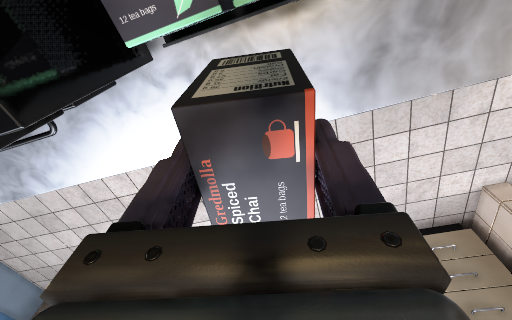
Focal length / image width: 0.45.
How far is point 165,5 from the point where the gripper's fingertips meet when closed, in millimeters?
134

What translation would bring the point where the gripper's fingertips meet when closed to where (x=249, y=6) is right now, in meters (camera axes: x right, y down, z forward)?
(-0.007, -0.165, 0.116)

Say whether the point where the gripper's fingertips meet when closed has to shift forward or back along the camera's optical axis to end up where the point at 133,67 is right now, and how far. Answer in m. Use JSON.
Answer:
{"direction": "forward", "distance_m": 0.113}

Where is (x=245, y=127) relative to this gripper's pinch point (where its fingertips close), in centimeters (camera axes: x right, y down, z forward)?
(-0.5, -0.6, -4.3)

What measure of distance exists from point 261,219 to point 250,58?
0.376 ft

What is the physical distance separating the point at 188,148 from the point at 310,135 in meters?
0.060

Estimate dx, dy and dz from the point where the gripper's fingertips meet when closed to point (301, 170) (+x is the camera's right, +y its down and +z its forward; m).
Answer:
(0.024, 0.015, -0.030)

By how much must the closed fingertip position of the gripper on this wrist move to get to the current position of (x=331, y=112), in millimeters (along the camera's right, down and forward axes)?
(114, -62, 205)

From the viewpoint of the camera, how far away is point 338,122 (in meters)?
1.350

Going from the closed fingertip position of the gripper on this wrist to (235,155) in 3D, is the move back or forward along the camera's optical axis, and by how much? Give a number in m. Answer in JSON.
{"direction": "back", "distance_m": 0.034}

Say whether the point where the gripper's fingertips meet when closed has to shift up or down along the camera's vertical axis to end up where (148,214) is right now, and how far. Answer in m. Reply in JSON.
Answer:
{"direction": "down", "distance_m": 0.031}

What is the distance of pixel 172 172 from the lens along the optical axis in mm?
114

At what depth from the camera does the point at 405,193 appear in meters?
1.625

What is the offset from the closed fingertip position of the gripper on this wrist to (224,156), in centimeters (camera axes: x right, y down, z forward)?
(-1.6, 0.8, -3.3)

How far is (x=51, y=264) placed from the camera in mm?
2272

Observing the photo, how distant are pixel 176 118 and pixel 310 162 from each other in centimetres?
6.8

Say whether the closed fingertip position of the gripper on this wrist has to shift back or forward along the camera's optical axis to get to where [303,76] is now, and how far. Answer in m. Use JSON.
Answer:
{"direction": "back", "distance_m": 0.036}

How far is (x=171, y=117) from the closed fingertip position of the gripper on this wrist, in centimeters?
26.2

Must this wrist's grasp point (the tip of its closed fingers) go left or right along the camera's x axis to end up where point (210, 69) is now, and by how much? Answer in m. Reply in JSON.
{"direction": "left", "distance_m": 0.031}

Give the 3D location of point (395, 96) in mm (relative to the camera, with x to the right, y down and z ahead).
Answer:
(201, -91, 341)
